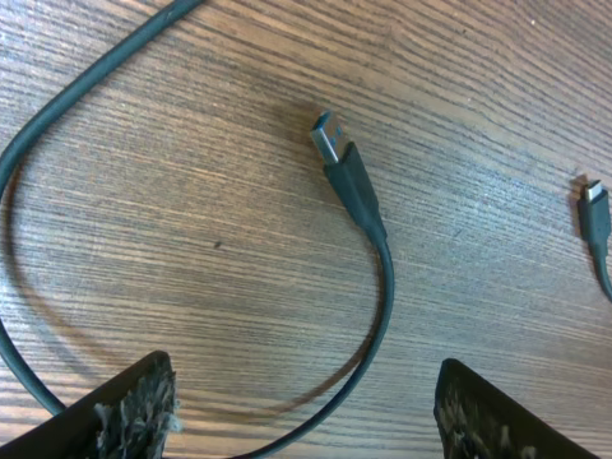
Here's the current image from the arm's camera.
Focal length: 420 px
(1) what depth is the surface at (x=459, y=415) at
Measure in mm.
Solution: roughly 82mm
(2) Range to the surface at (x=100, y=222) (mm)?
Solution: roughly 127mm
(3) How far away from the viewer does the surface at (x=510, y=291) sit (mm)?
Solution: roughly 188mm
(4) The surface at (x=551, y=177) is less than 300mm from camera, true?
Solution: yes
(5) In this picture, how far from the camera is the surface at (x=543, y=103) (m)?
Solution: roughly 0.154m
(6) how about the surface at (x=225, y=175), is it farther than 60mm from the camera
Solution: yes
